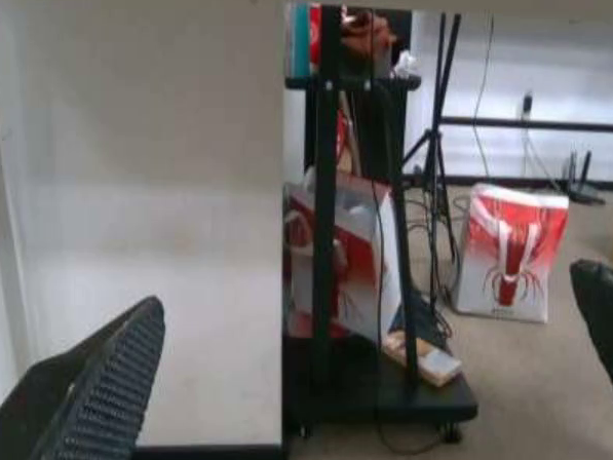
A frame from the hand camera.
point (348,187) depth	1135mm.
the black cart seen at (326,237) camera depth	995mm.
point (356,294) distance from point (305,436)	259mm.
measured distance point (192,174) to the black cart seen at (326,237)	291mm.
estimated 3D distance, point (46,394) to point (547,139)	3284mm.
point (356,294) or point (46,394) farther away	Point (356,294).
more distant: point (526,219) or point (192,174)	Point (526,219).
